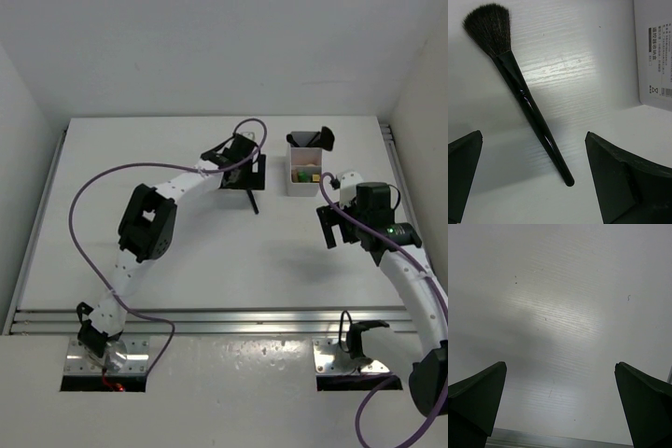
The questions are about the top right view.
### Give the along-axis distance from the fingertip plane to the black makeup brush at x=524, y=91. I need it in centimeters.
Around 3.8 centimeters to go.

